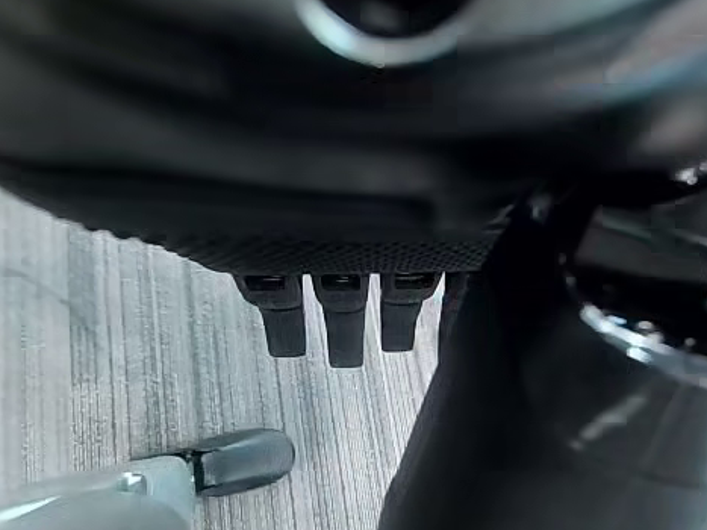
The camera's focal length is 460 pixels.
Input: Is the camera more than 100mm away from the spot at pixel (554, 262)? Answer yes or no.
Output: no
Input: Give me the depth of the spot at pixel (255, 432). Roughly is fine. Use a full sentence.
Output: The spot at pixel (255, 432) sits 57cm from the camera.
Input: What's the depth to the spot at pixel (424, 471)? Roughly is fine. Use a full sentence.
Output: Along the camera's viewing axis, the spot at pixel (424, 471) is 7cm out.
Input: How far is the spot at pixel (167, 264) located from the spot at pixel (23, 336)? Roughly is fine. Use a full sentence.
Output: The segment joining the spot at pixel (167, 264) and the spot at pixel (23, 336) has a length of 19cm.
